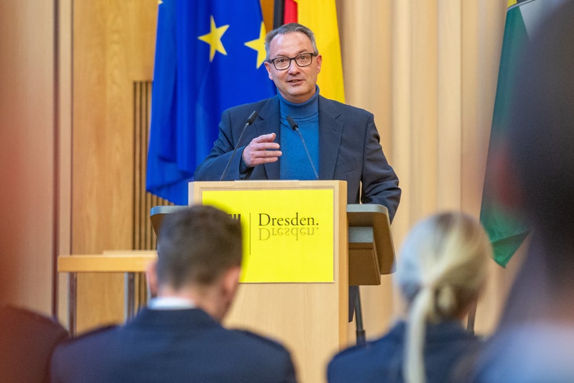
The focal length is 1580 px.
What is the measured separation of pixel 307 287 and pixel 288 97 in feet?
9.50

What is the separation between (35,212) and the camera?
11.4m

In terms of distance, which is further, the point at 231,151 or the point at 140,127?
the point at 140,127

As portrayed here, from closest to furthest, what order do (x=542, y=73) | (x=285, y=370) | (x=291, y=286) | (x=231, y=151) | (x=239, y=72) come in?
(x=542, y=73), (x=285, y=370), (x=291, y=286), (x=231, y=151), (x=239, y=72)

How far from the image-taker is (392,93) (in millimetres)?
11000

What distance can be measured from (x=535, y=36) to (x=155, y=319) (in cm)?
109

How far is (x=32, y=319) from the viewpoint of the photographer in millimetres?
3484

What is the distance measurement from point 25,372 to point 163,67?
744 cm

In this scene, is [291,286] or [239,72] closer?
[291,286]

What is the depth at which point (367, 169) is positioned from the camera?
7754 millimetres

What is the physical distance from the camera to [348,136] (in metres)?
7.93

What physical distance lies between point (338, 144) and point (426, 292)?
15.1 feet

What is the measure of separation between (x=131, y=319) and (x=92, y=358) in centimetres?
17

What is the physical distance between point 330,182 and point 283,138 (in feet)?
9.15

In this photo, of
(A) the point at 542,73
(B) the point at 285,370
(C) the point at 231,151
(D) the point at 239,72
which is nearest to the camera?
(A) the point at 542,73

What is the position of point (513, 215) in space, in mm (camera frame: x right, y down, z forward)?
(367, 39, 2557)

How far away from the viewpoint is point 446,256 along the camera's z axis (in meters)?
3.34

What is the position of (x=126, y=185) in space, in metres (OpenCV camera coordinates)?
(-1.17, -0.04, 11.47)

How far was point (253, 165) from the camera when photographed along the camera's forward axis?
6.01 m

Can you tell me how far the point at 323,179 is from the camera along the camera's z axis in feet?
25.4

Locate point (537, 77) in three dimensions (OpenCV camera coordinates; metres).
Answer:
(0.38, -0.18, 2.42)

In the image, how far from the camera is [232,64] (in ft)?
35.0
